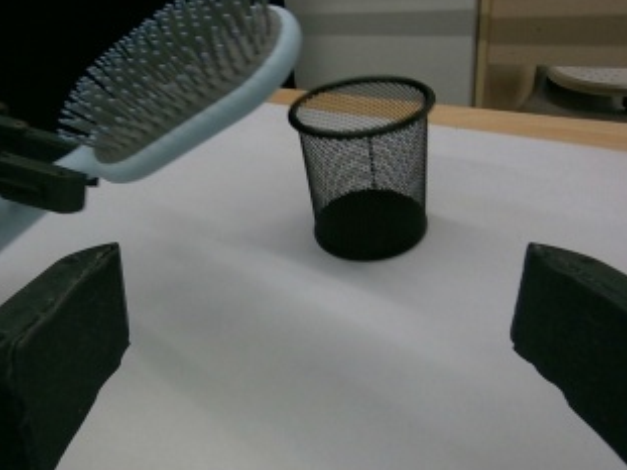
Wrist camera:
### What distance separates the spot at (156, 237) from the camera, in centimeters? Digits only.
36.4

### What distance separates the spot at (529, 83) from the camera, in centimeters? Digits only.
180.1

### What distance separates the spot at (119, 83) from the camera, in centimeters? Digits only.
21.5

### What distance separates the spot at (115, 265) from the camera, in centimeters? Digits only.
8.4

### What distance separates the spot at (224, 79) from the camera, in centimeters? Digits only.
19.2

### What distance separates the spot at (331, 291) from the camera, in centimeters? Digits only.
28.5

